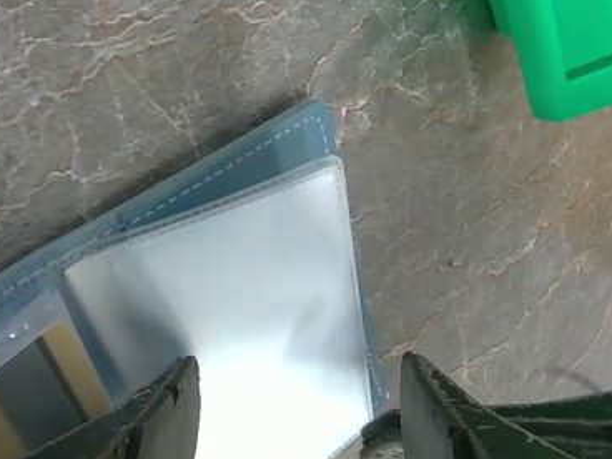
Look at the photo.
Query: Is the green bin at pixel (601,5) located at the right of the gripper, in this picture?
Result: yep
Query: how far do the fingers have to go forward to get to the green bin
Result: 82 millimeters
